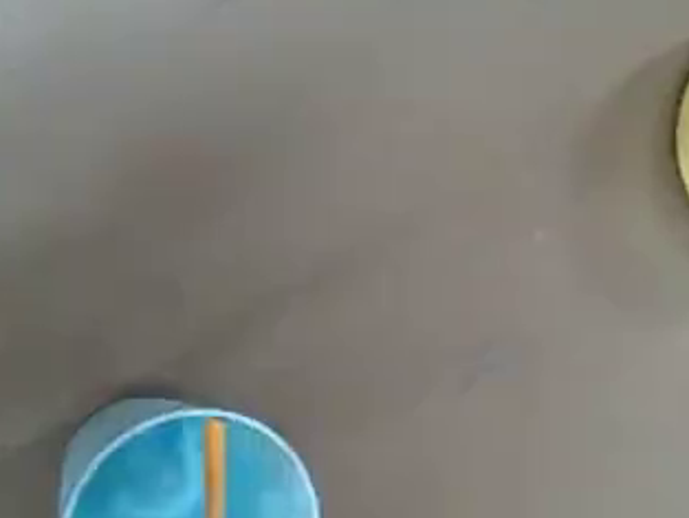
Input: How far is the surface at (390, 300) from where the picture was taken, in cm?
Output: ~33.6 centimeters.
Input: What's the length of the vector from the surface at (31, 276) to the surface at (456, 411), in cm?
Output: ~18.1 centimeters.
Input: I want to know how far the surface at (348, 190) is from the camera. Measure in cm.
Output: ~32.0 centimeters.
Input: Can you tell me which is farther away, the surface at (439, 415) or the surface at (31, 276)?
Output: The surface at (439, 415).
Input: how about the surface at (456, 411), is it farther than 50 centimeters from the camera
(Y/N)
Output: N.
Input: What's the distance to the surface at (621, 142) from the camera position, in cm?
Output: ~36.3 centimeters.
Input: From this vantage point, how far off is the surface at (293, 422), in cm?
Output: ~32.9 centimeters.
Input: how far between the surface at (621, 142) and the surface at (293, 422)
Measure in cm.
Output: ~17.6 centimeters.
